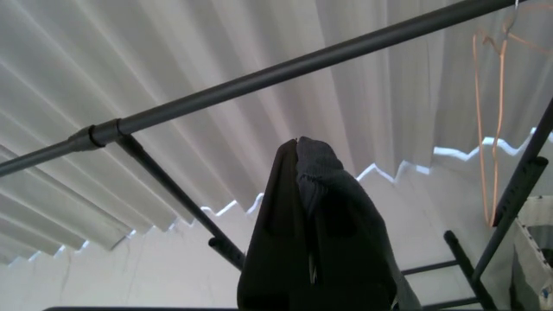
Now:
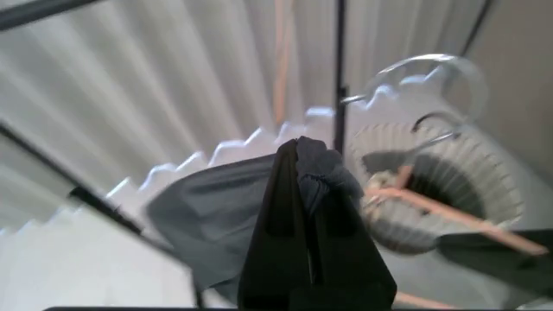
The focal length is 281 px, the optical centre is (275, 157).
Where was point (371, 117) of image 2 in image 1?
hidden
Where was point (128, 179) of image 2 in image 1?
[237, 201]
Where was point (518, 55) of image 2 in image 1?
out of view
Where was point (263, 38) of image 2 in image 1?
[400, 75]
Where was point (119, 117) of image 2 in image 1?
[240, 147]
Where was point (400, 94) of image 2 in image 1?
out of view
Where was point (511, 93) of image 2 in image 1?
out of view
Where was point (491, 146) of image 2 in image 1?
out of view
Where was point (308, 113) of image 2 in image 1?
[434, 154]
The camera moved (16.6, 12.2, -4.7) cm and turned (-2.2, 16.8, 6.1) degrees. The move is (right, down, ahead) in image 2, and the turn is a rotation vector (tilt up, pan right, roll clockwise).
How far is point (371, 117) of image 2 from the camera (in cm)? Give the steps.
In image 1: hidden, so can't triangulate
Depth ≈ 162.7 cm
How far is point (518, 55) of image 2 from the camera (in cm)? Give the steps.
In image 1: out of view, so can't triangulate
Depth ≈ 120.1 cm
